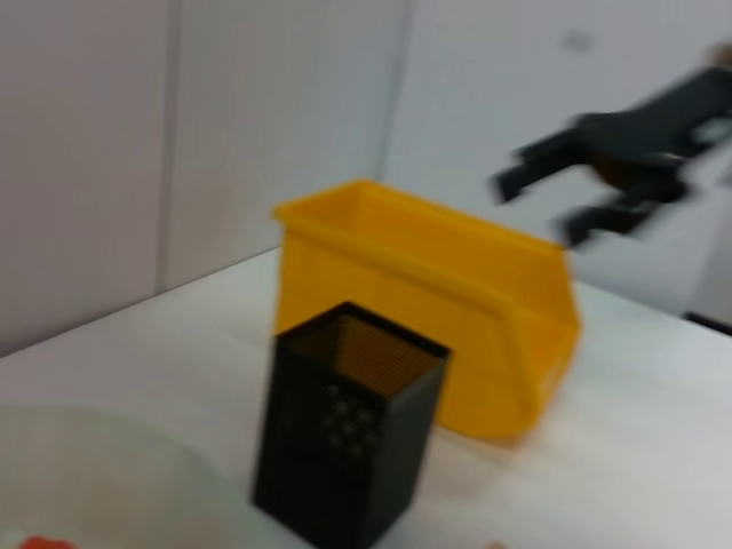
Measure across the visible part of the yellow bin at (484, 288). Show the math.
True size: about 23.4 cm
Opposite edges: (282, 261), (570, 360)
Size in the image = sqrt((570 - 282)^2 + (360 - 261)^2) = 305 px
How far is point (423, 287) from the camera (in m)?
0.470
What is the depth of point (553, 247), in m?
0.553
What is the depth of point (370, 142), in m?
0.867
